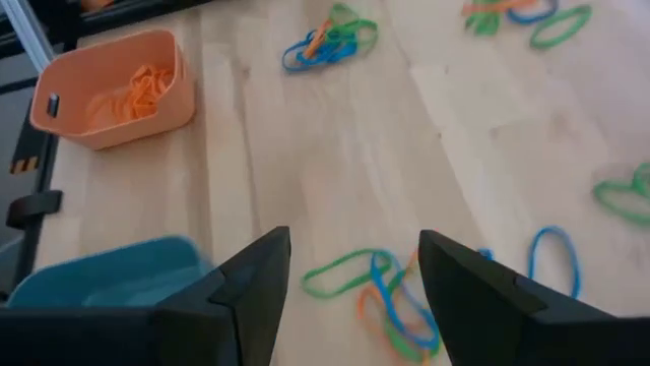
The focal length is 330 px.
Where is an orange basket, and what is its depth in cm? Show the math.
Position in the image: (88, 74)
Edge pixels: (97, 45), (123, 142)
Apparent size = √((123 − 97)² + (142 − 45)²) = 100 px
Physical size ≈ 11.5 cm
Depth = focal length × physical size ÷ apparent size = 330 × 11.5 ÷ 100 = 38.0 cm
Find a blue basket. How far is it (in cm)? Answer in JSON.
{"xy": [129, 276], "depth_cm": 28.6}
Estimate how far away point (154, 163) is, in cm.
35.6
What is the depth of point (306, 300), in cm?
27.3
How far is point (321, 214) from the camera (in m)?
0.30
